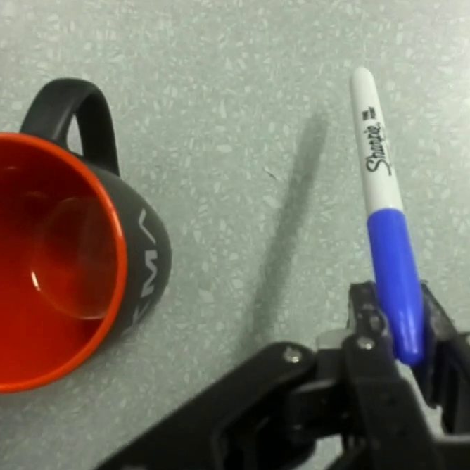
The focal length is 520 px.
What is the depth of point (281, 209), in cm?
25.3
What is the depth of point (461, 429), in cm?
12.0
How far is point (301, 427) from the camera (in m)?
0.12
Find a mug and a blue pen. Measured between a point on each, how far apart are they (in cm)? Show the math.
Mug: at (10, 261), depth ~ 23.2 cm
Blue pen: at (385, 212), depth ~ 16.4 cm
Gap in the image plane ~ 15.7 cm
Depth gap = 23.2 - 16.4 = 6.8 cm
Total distance = sqrt(gap in the image plane**2 + depth gap**2) = sqrt(15.7**2 + 6.8**2) = 17.1 cm
